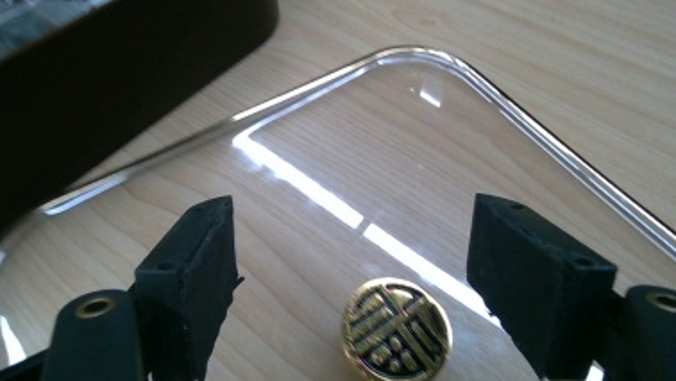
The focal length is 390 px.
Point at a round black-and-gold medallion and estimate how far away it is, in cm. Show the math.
Pixel: (397, 331)
Edges: (351, 304), (440, 364)
Size in the image = √((440 − 351)² + (364 − 304)²) = 107 px
Actual size ≈ 3.1 cm
Distance = focal length × actual size ÷ size in the image = 390 × 3.1 ÷ 107 = 11.3 cm
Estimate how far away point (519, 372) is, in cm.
13.7
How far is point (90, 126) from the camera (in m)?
0.17
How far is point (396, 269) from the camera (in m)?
0.16
